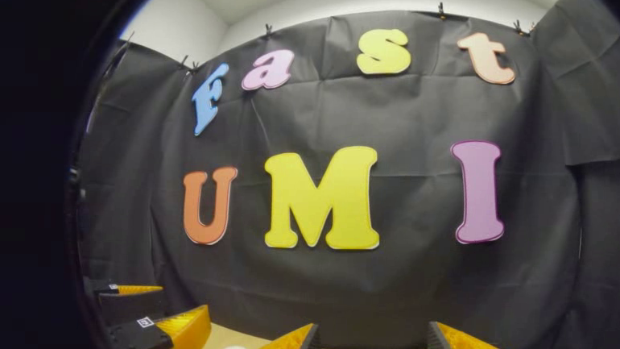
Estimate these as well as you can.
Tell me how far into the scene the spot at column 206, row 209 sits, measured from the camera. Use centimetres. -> Around 95.4 centimetres
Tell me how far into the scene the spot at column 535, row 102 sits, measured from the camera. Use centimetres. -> Around 63.5 centimetres
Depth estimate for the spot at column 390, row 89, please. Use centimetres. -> Around 78.7 centimetres
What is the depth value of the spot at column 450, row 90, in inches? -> Around 28.6 inches
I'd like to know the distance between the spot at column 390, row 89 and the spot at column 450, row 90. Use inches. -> Around 7.5 inches
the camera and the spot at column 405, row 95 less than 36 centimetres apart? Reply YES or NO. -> NO
